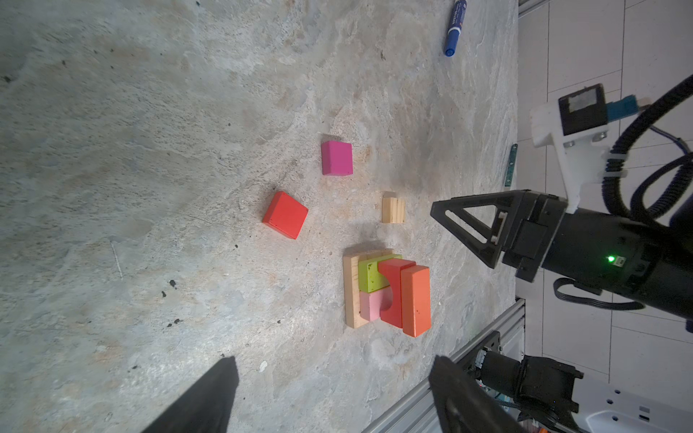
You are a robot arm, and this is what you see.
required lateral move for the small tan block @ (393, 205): right
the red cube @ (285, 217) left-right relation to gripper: left
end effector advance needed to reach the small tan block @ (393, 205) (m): 0.22
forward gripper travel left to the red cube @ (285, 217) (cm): 13
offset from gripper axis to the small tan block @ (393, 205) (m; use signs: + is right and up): (0.08, -0.02)
